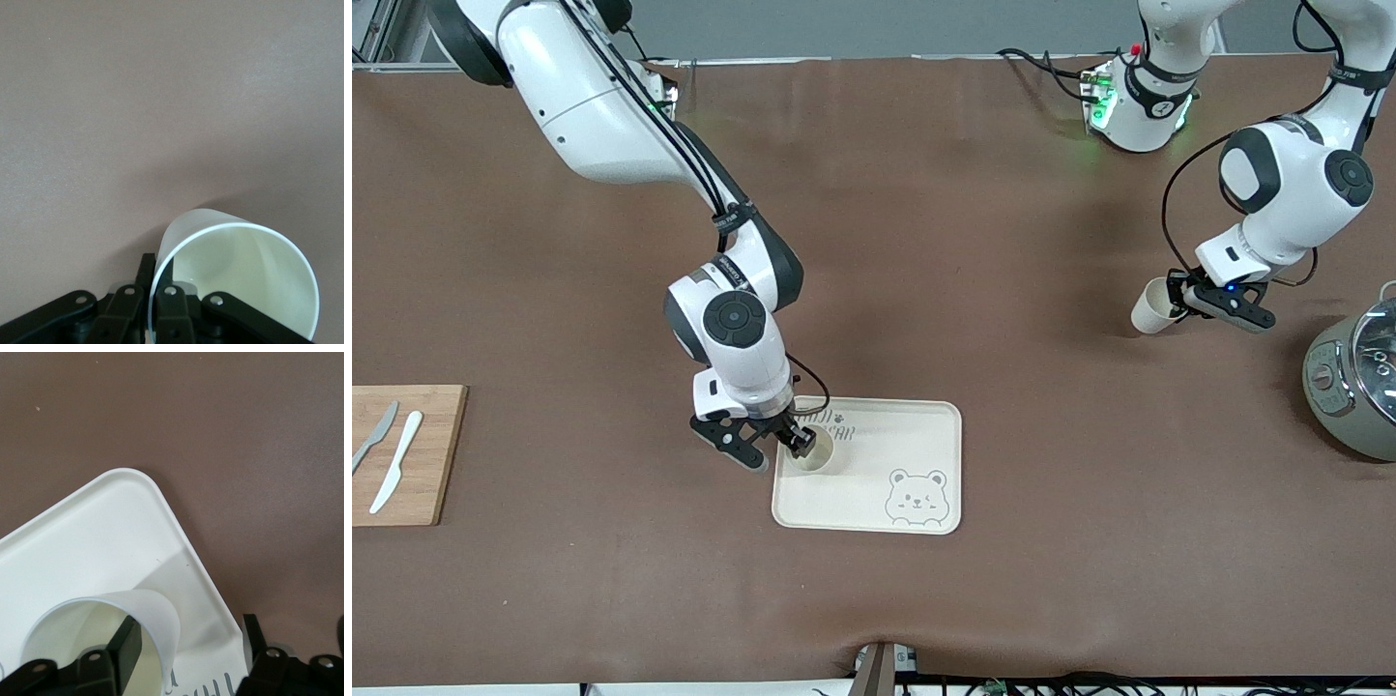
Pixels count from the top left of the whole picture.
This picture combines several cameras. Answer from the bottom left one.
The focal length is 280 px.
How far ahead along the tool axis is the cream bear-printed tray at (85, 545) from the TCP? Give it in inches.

2.6 in

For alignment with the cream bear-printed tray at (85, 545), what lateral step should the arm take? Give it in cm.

8.9 cm to the left

